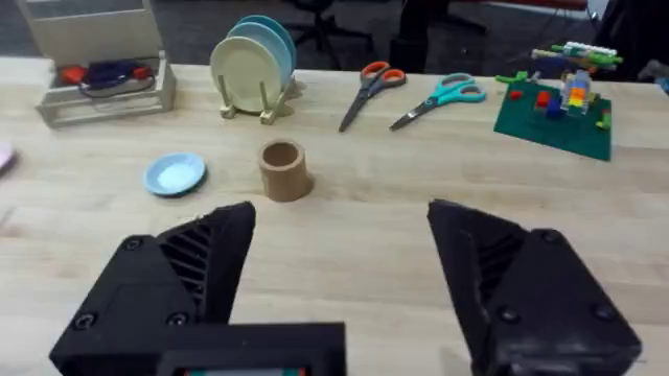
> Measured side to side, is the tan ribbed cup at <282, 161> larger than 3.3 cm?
yes
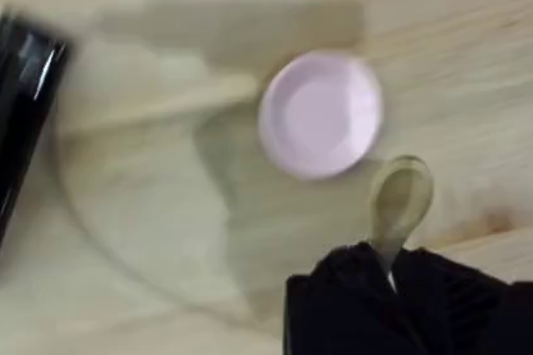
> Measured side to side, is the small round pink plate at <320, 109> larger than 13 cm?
no
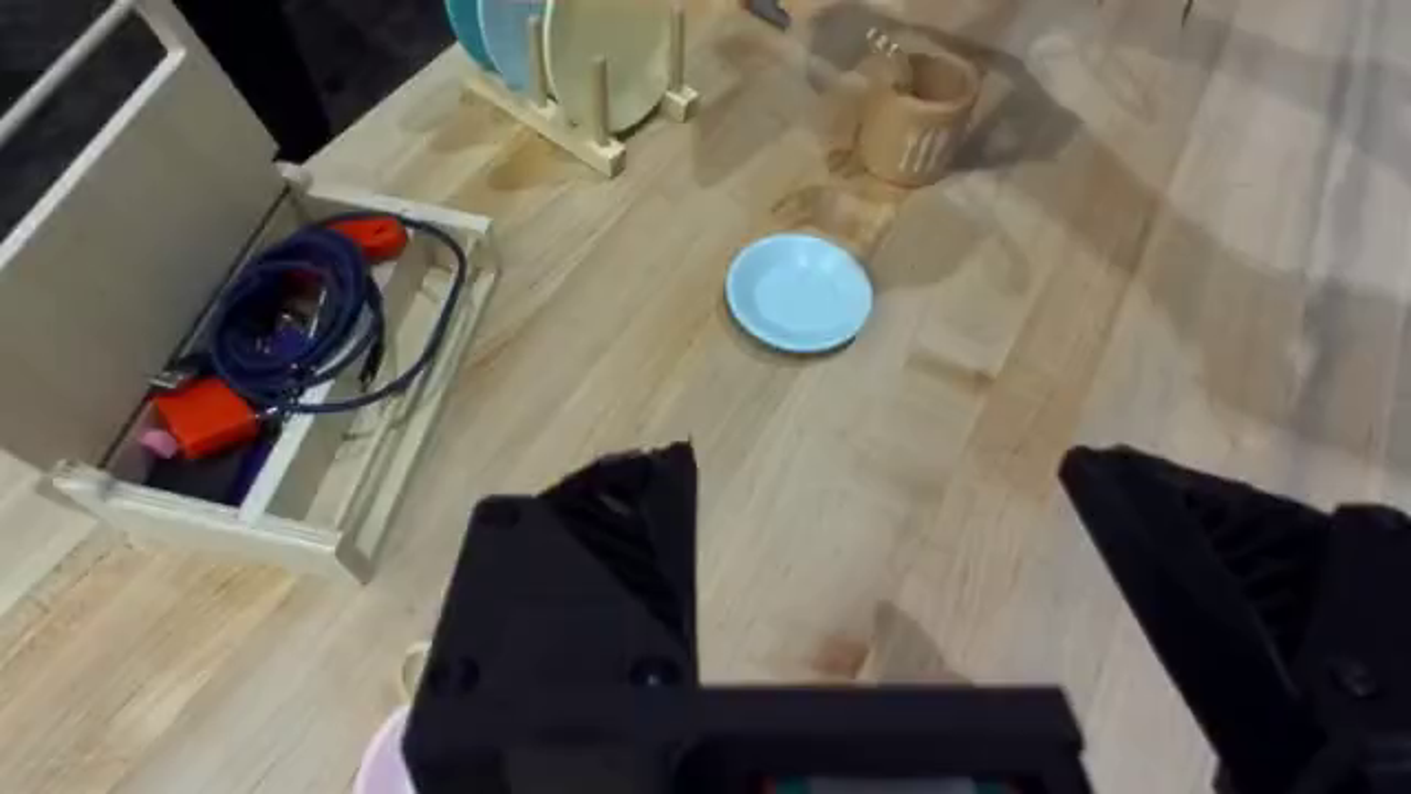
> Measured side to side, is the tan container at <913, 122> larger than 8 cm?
no
